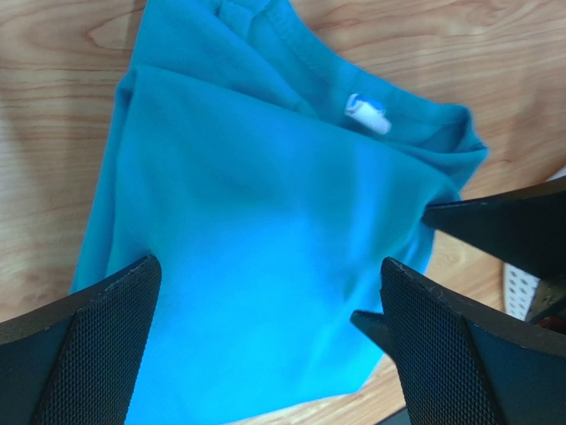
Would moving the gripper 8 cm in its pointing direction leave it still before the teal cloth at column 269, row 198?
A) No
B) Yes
A

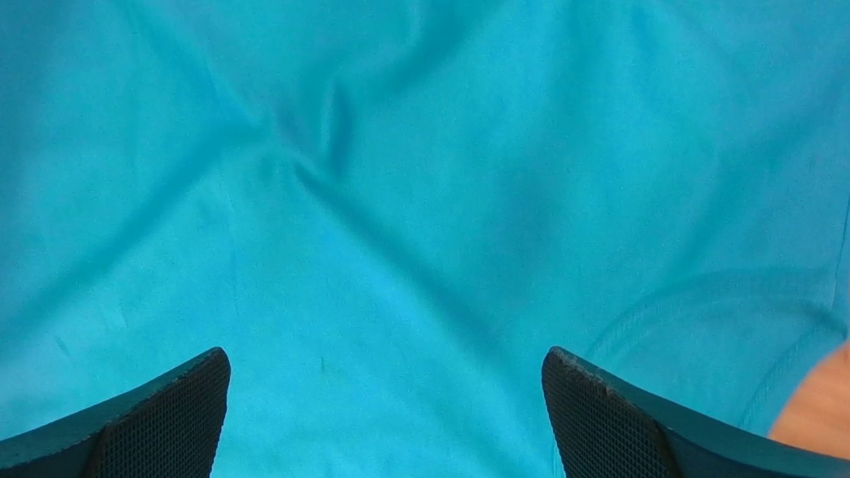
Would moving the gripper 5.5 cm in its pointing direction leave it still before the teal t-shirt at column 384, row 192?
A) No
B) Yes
B

